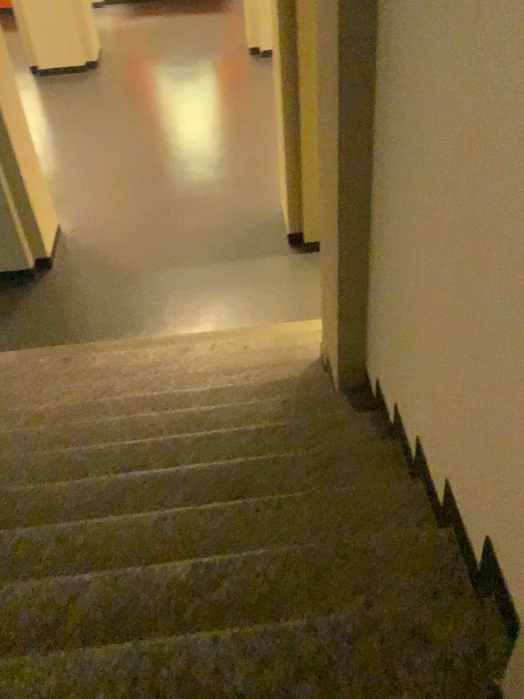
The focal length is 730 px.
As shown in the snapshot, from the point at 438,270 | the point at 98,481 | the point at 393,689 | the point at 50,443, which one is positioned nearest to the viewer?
the point at 393,689

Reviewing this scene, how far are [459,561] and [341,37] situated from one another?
1610 mm

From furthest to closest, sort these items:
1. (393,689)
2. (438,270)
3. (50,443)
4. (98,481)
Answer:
(50,443)
(98,481)
(438,270)
(393,689)

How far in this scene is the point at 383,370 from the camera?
9.17 ft

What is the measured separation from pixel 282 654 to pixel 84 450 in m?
1.63

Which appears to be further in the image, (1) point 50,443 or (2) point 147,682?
(1) point 50,443

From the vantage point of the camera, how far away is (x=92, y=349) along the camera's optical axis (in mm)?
4841

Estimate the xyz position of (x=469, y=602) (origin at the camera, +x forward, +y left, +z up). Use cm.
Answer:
(178, -51, -62)

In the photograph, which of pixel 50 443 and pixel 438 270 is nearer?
pixel 438 270

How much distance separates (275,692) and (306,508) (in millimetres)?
796

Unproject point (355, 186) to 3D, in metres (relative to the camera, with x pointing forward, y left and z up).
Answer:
(2.67, -0.34, 0.60)

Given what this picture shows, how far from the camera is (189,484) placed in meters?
2.62

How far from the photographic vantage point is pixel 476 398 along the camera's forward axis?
5.42 feet

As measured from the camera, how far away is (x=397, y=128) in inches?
82.3

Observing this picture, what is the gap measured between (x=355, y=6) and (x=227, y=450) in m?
1.66

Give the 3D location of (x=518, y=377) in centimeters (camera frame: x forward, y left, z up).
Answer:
(137, -49, -5)

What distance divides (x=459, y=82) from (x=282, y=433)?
5.82ft

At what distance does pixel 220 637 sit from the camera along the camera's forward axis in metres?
1.70

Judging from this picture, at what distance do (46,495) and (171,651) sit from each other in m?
1.12

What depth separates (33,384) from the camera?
4137 millimetres

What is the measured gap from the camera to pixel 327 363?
11.2 feet

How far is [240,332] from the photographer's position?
4.86 m
